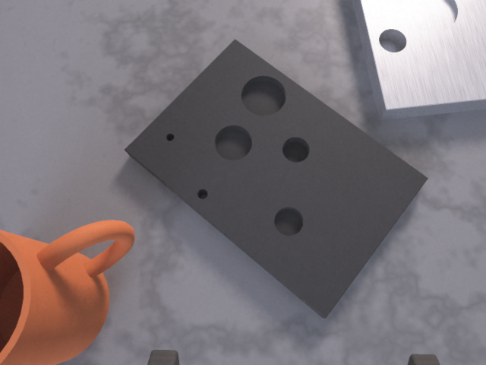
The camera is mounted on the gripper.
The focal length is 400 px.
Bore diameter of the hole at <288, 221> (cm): 1.8cm
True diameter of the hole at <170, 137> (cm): 0.5cm
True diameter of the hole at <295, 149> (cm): 1.8cm
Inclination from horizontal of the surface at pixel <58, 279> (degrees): 90°
